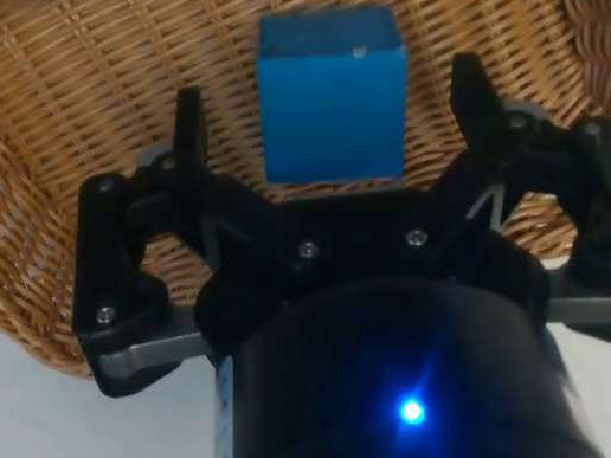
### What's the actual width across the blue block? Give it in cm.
4.9 centimetres

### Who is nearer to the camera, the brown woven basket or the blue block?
the blue block

